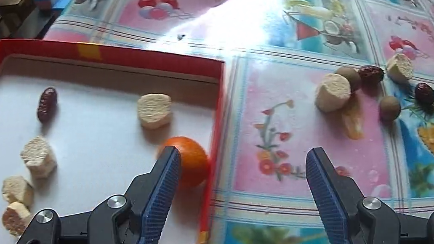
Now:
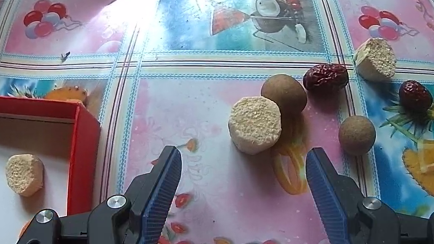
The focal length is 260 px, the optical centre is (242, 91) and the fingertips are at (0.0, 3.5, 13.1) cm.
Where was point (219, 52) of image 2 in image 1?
[303, 51]
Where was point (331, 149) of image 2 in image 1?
[373, 116]
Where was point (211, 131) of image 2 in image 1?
[301, 96]
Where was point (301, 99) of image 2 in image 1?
[358, 81]
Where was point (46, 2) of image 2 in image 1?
out of view
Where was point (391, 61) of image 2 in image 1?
[410, 70]
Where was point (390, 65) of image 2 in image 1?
[409, 72]
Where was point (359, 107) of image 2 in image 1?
[390, 95]
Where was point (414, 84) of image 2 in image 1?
[424, 85]
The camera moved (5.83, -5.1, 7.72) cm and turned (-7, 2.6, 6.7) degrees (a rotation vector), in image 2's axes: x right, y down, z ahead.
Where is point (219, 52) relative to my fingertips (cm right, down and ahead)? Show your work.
In image 1: (303, 51)
Lens distortion: small
Corrected for the turn = (303, 51) rotated by (7, -2.6, -6.7) degrees = (285, 12)
Shift in x = 285 − 219 = 66 px
Pixels from centre = 285 − 242 = 43 px
Depth = (focal length × move right − pixels from centre × move ahead) ÷ shift = (260 × 5.83 − 43 × 7.72) ÷ 66 = (1515.8 − 331.96) ÷ 66 = 1183.84 ÷ 66 = 17.9 cm
Right of the camera = (x − centre x) × depth ÷ focal length = (219 − 242) × 17.9 ÷ 260 = -1.6 cm
Down from the camera = (y − centre y) × depth ÷ focal length = (52 − 91) × 17.9 ÷ 260 = -2.7 cm
Offset = (right, down, depth) − fingertips = (-1.6, -2.7, 17.9) − (0.0, 3.5, 13.1) = (-1.6, -6.2, 4.8) cm
Between the fingers? no
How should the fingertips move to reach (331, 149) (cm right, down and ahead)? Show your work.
In image 1: (373, 116)
Lens distortion: large, but it mostly cancels out here
Corrected for the turn = (373, 116) rotated by (7, -2.6, -6.7) degrees = (359, 70)
Shift in y = 70 − 149 = -79 px
Pixels from centre = 70 − 91 = -21 px
Depth = (focal length × move down − pixels from centre × move ahead) ÷ shift = (260 × (-5.1) − (-21) × 7.72) ÷ (-79) = (-1326 − (-162.12)) ÷ (-79) = -1163.88 ÷ (-79) = 14.7 cm
Right of the camera ≈ 5.3 cm
Down from the camera ≈ 3.5 cm
Offset = (right, down, depth) − fingertips = (5.3, 3.5, 14.7) − (0.0, 3.5, 13.1) = (5.3, 0.0, 1.6) cm
Between the fingers? no
